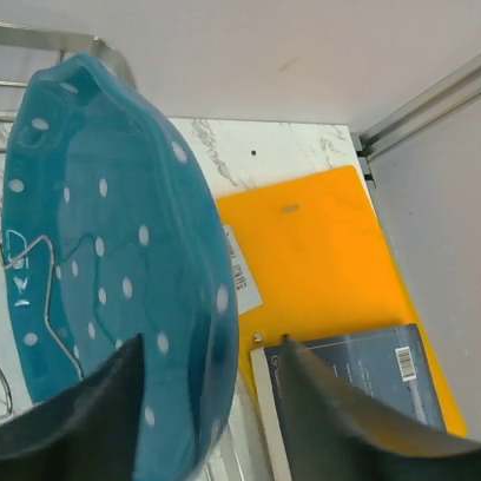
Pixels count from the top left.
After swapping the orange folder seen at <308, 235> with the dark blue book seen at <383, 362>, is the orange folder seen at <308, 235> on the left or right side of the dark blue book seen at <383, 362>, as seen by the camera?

Right.

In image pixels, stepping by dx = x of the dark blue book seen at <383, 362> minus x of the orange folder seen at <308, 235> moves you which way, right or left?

Right.

